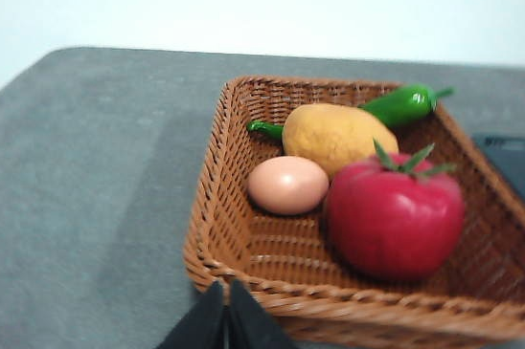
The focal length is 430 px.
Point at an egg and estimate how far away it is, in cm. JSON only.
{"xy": [288, 185], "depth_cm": 30.5}
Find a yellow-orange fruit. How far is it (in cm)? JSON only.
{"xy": [337, 136], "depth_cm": 33.0}
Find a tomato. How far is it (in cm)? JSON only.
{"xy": [394, 217], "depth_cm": 23.6}
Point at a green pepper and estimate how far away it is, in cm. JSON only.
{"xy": [402, 105], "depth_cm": 37.2}
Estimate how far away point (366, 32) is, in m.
0.69
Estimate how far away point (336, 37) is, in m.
0.70
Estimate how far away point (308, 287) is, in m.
0.20
